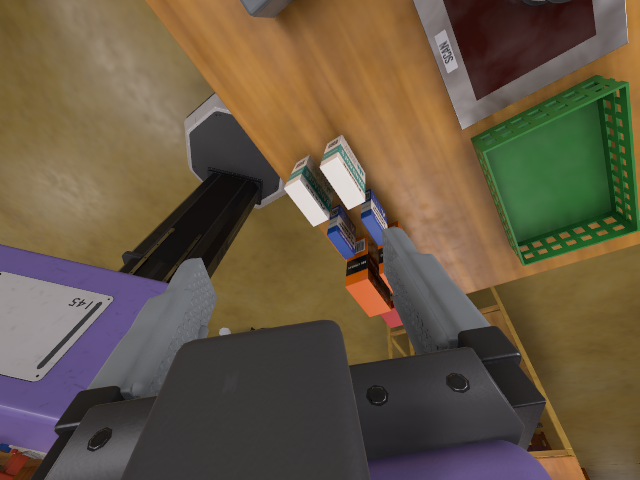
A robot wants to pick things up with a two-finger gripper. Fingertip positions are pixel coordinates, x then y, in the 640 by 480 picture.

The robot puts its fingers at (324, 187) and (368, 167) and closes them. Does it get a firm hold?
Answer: Yes

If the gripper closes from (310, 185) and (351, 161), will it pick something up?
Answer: No

